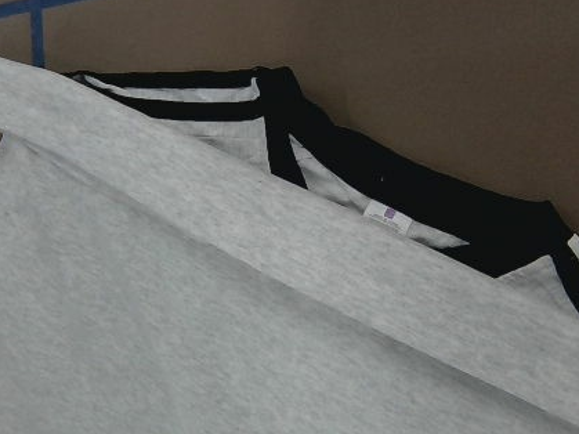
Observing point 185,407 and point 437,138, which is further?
point 185,407

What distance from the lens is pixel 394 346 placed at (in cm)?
35.3

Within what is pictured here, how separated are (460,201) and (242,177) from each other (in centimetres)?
12.7

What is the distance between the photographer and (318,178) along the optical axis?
0.36m

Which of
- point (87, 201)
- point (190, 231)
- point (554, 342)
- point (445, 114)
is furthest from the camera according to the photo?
point (87, 201)

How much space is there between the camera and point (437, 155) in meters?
0.34

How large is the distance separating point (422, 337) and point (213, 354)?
0.13 metres

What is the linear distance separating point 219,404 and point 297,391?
0.05m

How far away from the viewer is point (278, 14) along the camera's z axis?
0.37 m

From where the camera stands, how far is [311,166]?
365 mm

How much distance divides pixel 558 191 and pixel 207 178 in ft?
0.65

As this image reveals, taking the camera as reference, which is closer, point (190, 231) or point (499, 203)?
point (499, 203)

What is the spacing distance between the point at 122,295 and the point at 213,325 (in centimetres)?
6.8

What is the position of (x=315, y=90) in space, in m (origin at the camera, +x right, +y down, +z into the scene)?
(0.015, -0.073, 0.367)

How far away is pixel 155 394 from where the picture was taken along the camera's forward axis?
0.41 meters

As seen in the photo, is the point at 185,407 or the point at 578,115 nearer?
the point at 578,115

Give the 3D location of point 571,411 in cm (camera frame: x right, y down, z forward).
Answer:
(13.9, 9.6, 31.5)

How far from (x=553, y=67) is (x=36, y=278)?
351mm

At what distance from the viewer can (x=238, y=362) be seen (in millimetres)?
387

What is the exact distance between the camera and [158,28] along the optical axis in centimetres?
40.3

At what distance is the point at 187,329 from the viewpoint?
0.40 m

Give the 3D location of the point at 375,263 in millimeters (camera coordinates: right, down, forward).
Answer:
(47, 25, 348)

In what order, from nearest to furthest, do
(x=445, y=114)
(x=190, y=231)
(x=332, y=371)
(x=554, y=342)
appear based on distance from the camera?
(x=554, y=342), (x=445, y=114), (x=332, y=371), (x=190, y=231)
